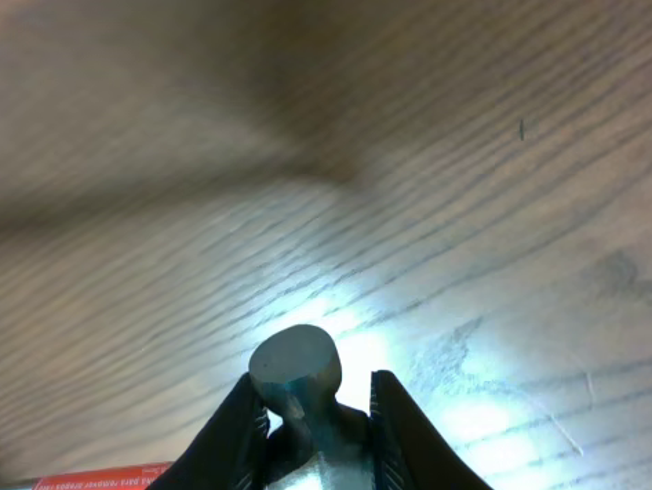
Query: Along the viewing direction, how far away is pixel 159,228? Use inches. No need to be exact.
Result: 7
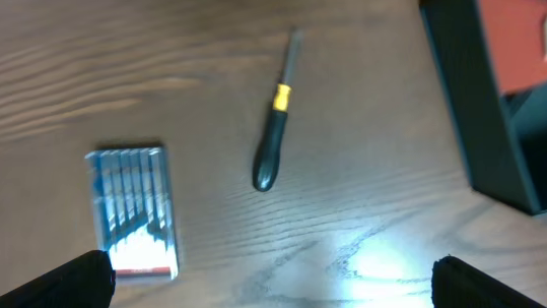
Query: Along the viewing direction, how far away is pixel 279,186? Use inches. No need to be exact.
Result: 13
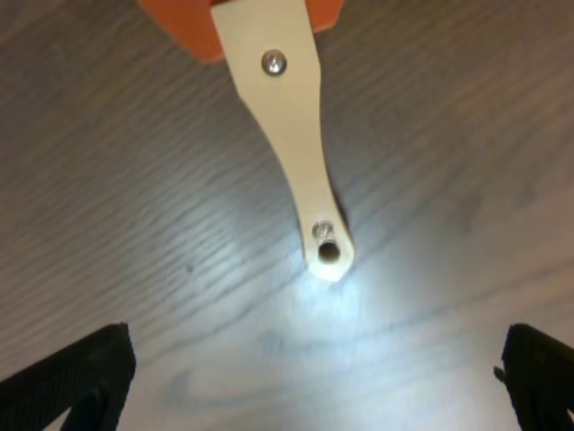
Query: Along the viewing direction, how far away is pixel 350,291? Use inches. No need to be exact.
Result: 8
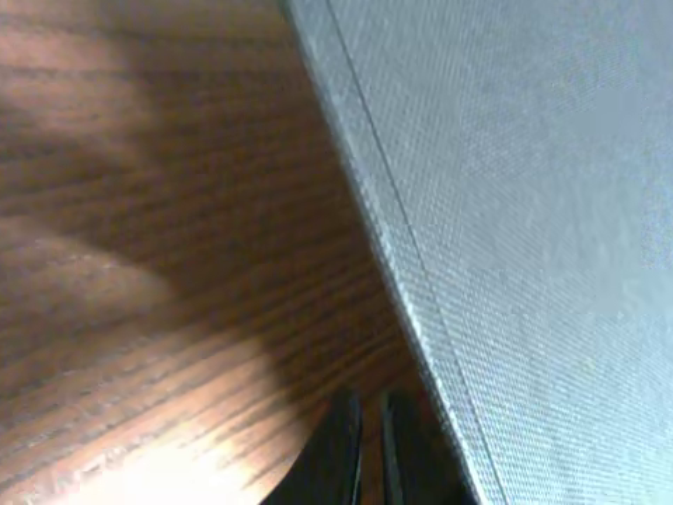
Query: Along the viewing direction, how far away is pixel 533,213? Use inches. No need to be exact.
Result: 3
